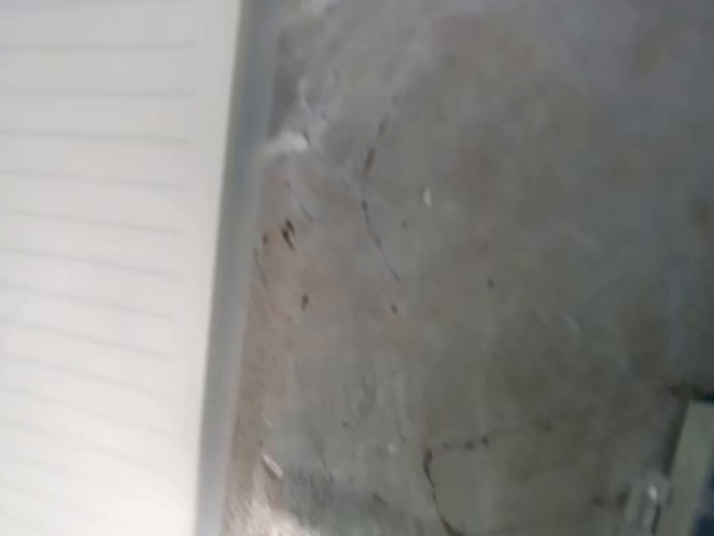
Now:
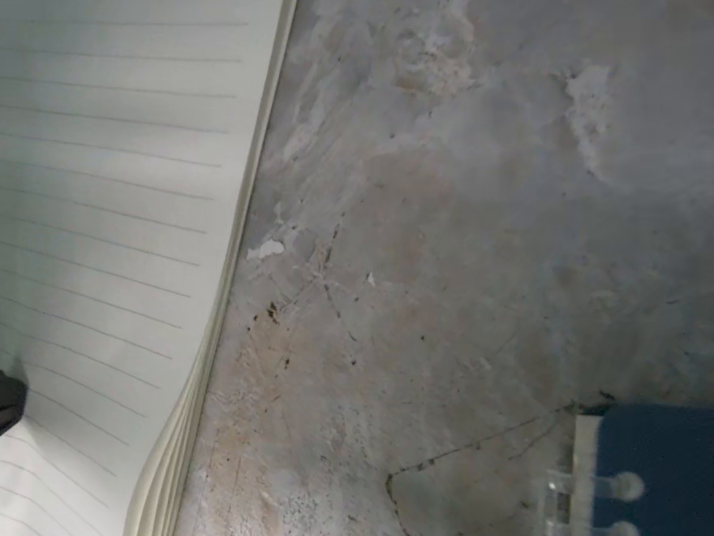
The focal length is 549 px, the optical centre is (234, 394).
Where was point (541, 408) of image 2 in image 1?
[639, 387]
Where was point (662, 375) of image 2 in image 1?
out of view
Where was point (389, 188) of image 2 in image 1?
[467, 65]
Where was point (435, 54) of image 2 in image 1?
out of view
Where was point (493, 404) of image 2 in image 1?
[576, 377]
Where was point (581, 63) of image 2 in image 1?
out of view
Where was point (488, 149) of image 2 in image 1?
[619, 13]
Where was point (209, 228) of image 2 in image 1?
[206, 109]
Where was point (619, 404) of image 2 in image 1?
out of view
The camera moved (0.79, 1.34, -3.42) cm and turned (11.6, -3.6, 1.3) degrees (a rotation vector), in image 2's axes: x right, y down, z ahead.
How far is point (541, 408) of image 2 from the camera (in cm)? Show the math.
Match in image 1: (639, 387)
Lens distortion: small
With the camera's turn undone = (639, 387) rotated by (-11.6, 3.6, -1.3) degrees = (704, 492)
Parallax in x = 704 - 541 = 163 px
Pixels from centre = 704 - 234 = 470 px
Depth = (focal length * move right - pixels from centre * move ahead) / parallax = (549 * 0.79 - 470 * (-3.42)) / 163 = (433.71 - (-1607.4)) / 163 = 2041.11 / 163 = 12.5 cm
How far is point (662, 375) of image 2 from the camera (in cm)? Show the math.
Match in image 1: out of view, so can't triangulate
Estimated depth ~ 11.6 cm
